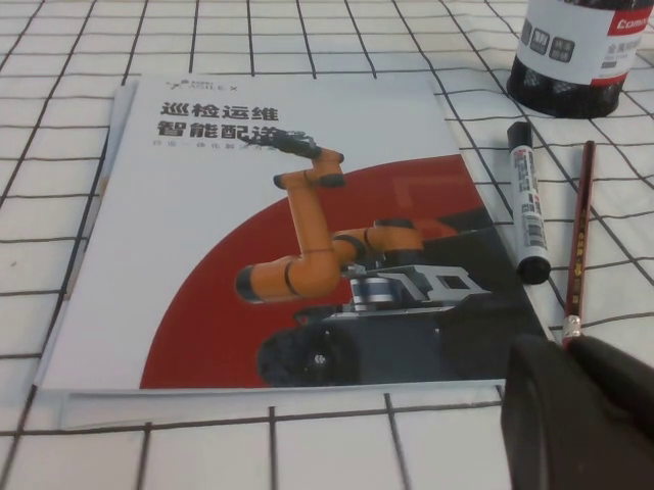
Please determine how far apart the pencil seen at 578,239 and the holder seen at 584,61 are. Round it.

about 16 cm

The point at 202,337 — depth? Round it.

about 27 cm

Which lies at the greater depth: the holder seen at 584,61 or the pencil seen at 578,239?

the holder

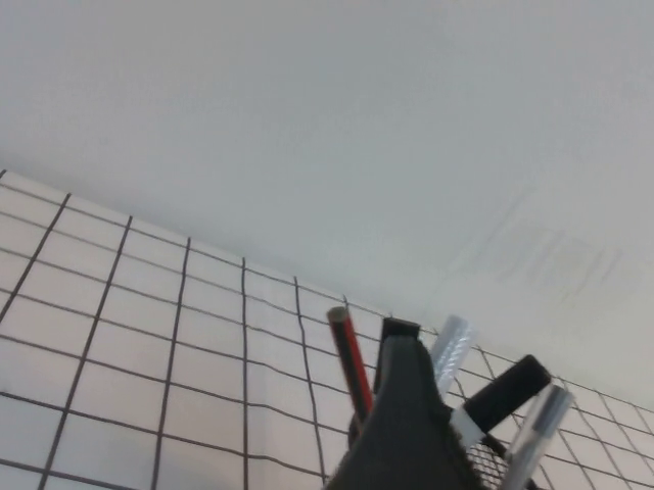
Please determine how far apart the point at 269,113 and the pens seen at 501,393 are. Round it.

about 30 cm

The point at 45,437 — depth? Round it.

about 29 cm

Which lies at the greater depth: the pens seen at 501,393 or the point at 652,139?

the point at 652,139

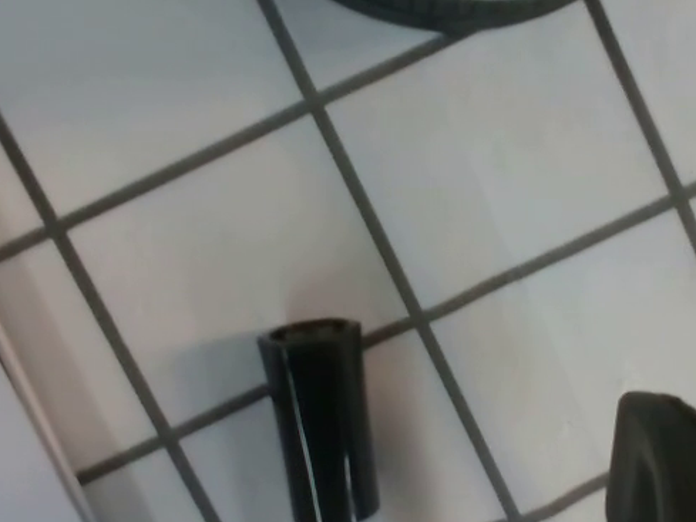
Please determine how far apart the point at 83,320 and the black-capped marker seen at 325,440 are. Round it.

about 5 cm

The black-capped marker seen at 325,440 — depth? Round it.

about 13 cm

